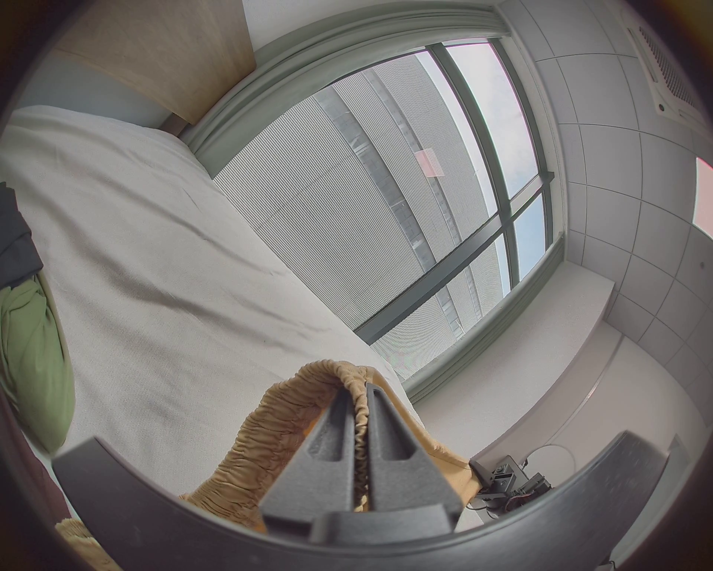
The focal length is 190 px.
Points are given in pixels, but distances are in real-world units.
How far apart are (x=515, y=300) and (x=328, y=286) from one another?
1849 mm

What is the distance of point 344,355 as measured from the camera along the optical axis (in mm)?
777

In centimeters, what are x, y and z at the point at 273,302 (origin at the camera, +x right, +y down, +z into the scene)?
(-24.2, 4.9, 54.1)

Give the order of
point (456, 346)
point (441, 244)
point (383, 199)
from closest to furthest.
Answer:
1. point (383, 199)
2. point (441, 244)
3. point (456, 346)

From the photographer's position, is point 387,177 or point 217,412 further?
point 387,177

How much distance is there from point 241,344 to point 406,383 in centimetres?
171.6

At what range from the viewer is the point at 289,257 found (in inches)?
41.15

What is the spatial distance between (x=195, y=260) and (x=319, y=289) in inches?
34.48

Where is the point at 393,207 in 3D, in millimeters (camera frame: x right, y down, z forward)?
(233, -480, 1115)

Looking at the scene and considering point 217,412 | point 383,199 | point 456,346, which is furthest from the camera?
point 456,346

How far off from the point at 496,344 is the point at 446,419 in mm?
929

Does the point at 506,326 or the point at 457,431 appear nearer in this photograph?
the point at 457,431

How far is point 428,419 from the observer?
1.59 m

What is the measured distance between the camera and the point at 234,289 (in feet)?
1.31

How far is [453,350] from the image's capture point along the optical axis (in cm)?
164.0

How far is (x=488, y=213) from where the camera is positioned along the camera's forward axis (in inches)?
54.06

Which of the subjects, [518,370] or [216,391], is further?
[518,370]

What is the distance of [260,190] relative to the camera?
853mm

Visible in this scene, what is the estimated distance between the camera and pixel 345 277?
1216 mm

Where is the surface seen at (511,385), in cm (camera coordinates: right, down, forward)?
(147.8, 94.2, 137.2)

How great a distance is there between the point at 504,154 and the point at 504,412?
225.8cm

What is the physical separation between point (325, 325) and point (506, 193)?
5.832ft

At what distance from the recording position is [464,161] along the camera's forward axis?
1115 millimetres
